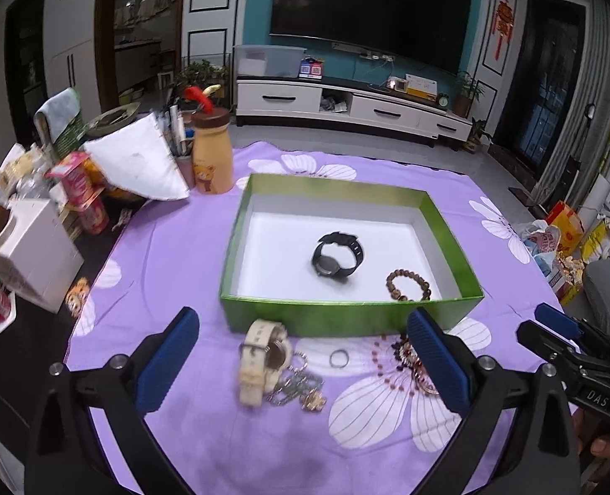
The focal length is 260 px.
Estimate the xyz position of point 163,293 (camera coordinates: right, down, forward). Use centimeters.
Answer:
(-17.2, 5.7, 27.5)

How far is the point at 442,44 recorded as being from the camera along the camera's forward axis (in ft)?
4.725

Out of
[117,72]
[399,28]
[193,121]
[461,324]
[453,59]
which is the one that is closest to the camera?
[461,324]

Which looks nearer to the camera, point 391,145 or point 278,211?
point 278,211

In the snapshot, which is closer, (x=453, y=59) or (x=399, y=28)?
(x=399, y=28)

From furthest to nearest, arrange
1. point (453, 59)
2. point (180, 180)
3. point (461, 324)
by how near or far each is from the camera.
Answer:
point (453, 59), point (180, 180), point (461, 324)

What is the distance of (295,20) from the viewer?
1344mm

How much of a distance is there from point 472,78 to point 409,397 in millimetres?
2694

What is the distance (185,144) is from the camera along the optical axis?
401 millimetres

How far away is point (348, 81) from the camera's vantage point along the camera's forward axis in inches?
67.07

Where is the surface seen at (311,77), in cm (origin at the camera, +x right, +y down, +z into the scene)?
(5.4, -124.5, 158.1)

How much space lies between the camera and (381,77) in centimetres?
176.8

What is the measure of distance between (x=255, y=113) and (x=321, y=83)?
53.0cm

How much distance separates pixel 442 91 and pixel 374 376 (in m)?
2.561

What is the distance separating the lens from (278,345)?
228mm

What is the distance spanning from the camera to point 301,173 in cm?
49.7

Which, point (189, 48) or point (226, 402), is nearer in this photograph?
point (226, 402)

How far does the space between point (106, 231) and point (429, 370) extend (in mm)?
454

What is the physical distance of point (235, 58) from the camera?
1.360 m

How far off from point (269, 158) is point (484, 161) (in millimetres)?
2623

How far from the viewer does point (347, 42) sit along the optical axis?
149.4cm

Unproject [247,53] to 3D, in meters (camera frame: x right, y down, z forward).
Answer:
(-0.388, -1.311, 1.340)

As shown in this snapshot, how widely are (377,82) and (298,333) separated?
7.384 ft
